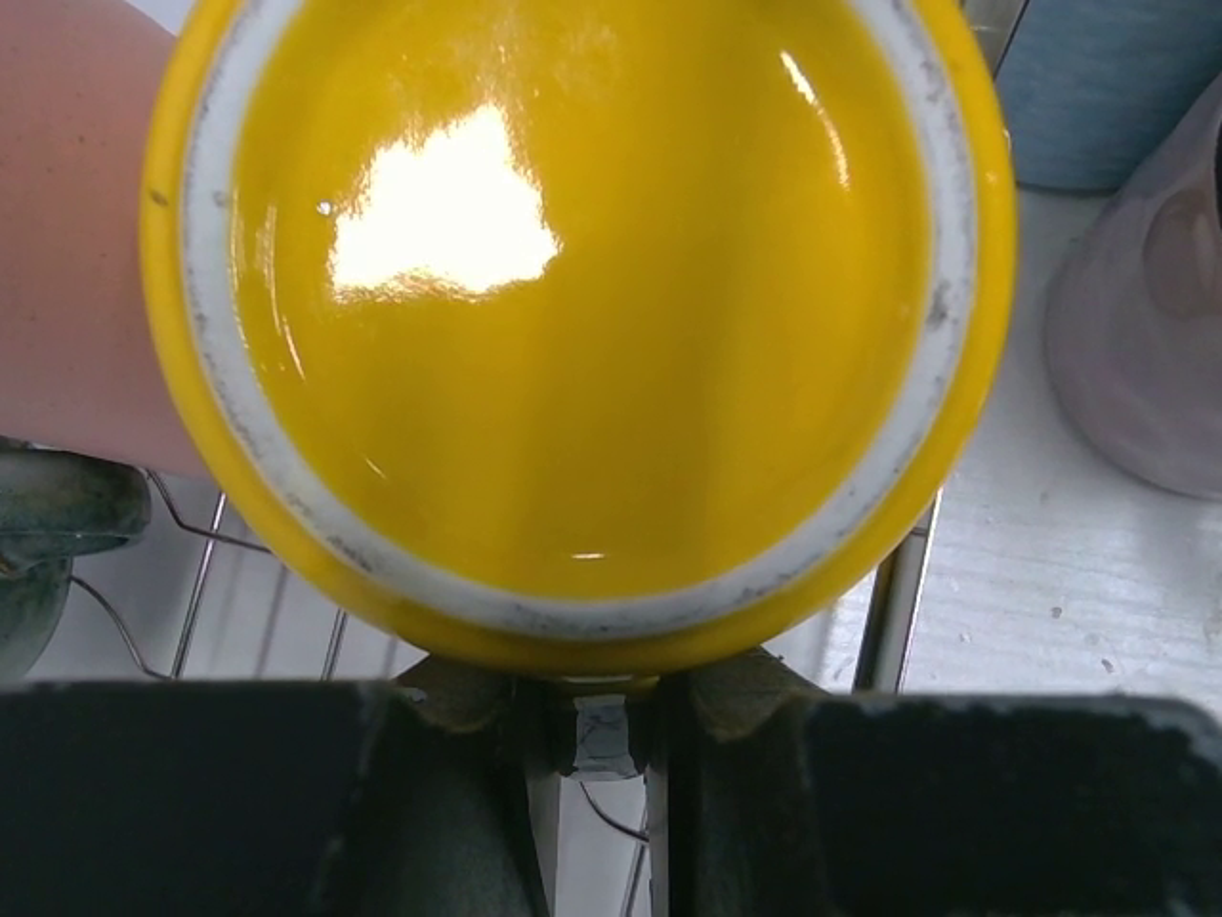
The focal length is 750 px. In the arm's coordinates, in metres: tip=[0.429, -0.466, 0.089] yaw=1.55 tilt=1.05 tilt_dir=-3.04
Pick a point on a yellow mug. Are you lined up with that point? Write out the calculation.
Yellow mug: at (579, 323)
Spot straight below the gripper: (612, 556)
Error right in the picture ≈ 0.015 m (measured in the arm's xy plane; from this camera angle, the point appears left of the landing spot)
Error up in the picture ≈ 0.018 m
Picture right, in the arm's axes = (cos(yaw), sin(yaw)) = (cos(1.55), sin(1.55)) = (0.021, 1.000)
Picture up, in the arm's axes = (-sin(yaw), cos(yaw)) = (-1.000, 0.021)
Move = error right × picture right + error up × picture up = 0.015 × (0.021, 1.000) + 0.018 × (-1.000, 0.021) = (-0.018, 0.015) m
New position = tip + move = (0.429, -0.466) + (-0.018, 0.015) = (0.411, -0.451) m
Distance to move = √((-0.018)² + 0.015²) = 0.023 m
Lined up (within 0.02 m)? 0.023 ≥ 0.02, so no
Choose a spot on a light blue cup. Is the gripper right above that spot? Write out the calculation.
Light blue cup: at (1100, 77)
Spot straight below the gripper: (612, 556)
Error right in the picture ≈ 0.103 m
Error up in the picture ≈ 0.102 m
Picture right, in the arm's axes = (cos(yaw), sin(yaw)) = (cos(1.55), sin(1.55)) = (0.021, 1.000)
Picture up, in the arm's axes = (-sin(yaw), cos(yaw)) = (-1.000, 0.021)
Move = error right × picture right + error up × picture up = 0.103 × (0.021, 1.000) + 0.102 × (-1.000, 0.021) = (-0.100, 0.105) m
New position = tip + move = (0.429, -0.466) + (-0.100, 0.105) = (0.329, -0.361) m
Distance to move = √((-0.100)² + 0.105²) = 0.145 m
Lined up (within 0.02 m)? 0.145 ≥ 0.02, so no
